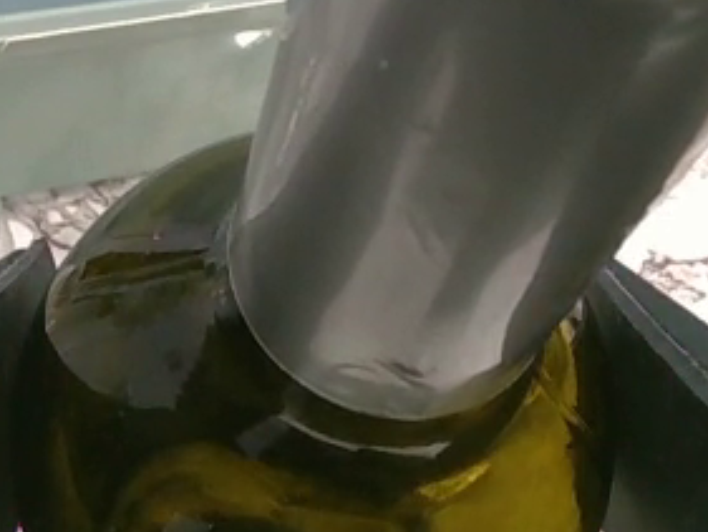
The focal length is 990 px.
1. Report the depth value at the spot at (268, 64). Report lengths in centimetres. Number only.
28.6
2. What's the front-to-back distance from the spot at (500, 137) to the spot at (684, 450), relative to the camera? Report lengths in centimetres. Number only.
3.3
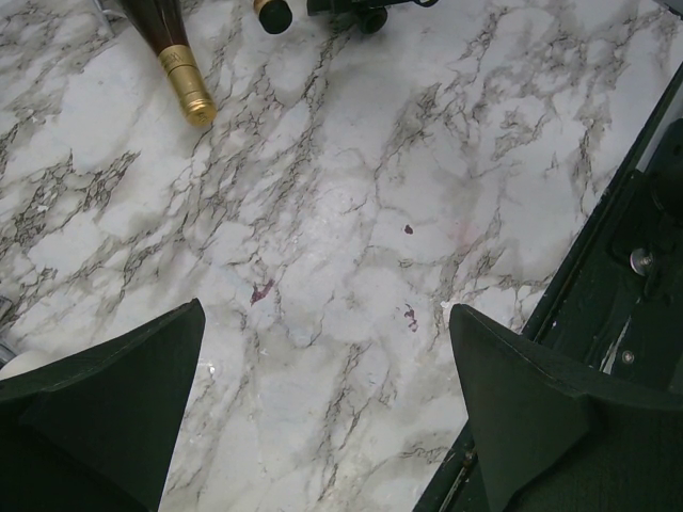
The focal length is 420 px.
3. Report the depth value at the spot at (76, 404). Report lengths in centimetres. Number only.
7.8
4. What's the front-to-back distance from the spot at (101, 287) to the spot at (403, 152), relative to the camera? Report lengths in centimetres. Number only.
7.1
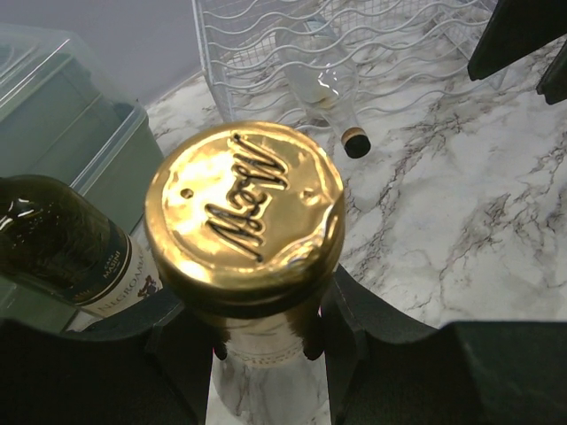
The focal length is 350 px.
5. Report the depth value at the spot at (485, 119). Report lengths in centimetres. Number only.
45.4
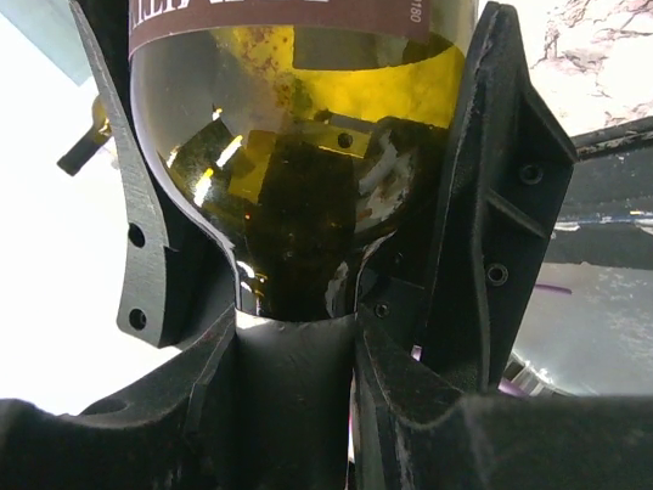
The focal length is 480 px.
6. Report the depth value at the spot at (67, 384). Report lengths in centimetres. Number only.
81.5
